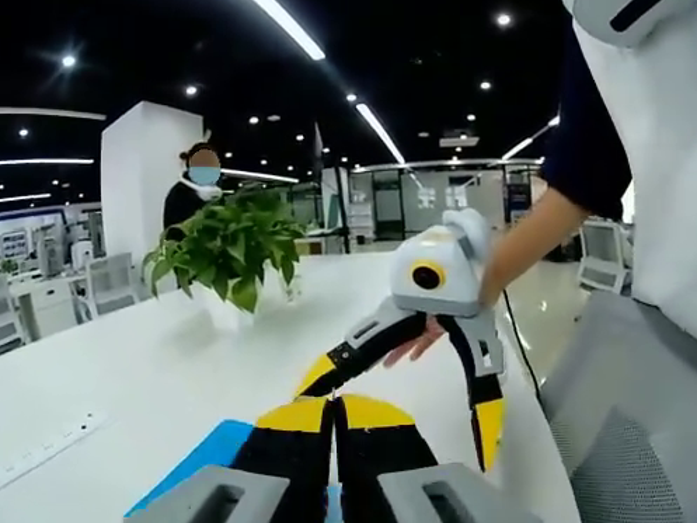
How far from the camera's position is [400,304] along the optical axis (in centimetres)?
25.8

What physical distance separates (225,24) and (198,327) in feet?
9.147

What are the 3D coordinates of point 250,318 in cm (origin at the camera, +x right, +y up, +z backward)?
(-24.1, -14.2, -69.2)

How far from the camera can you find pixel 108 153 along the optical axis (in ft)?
8.393

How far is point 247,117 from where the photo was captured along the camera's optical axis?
12.679 feet

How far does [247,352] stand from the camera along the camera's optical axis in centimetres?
53.8

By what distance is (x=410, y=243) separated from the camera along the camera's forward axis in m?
0.229

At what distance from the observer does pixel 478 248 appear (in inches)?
8.73

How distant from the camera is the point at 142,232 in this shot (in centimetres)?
251.4

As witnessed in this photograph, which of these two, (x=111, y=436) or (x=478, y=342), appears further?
(x=111, y=436)

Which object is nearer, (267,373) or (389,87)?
(267,373)

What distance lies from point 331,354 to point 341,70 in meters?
3.758

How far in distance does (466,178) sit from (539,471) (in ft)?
18.977

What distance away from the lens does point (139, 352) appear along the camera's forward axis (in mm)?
516

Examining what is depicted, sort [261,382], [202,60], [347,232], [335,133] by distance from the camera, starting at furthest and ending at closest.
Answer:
1. [335,133]
2. [202,60]
3. [347,232]
4. [261,382]

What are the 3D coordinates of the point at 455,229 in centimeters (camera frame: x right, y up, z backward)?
(8.9, 2.7, -23.4)

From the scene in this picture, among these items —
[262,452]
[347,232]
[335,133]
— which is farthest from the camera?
[335,133]

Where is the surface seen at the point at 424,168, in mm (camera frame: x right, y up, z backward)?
(1464, 1767, -5354)

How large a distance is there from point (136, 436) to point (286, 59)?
139.37 inches

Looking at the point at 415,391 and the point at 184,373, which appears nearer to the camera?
the point at 415,391

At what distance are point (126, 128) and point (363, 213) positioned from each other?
14.175ft

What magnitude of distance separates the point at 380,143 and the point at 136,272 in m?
4.637

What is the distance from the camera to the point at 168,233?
63.9 cm
